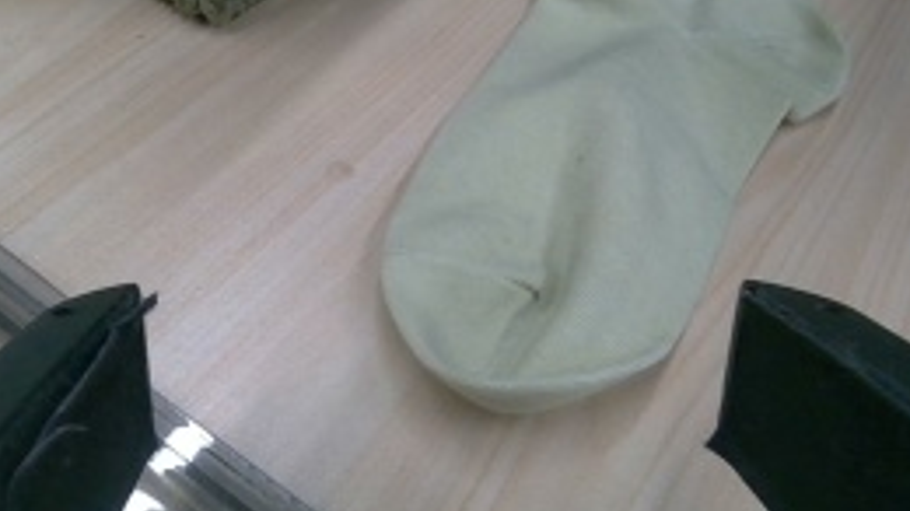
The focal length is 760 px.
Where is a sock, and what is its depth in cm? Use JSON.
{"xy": [561, 211], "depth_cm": 18.2}
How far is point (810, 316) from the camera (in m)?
0.085
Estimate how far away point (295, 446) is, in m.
0.139
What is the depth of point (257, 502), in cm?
13.1
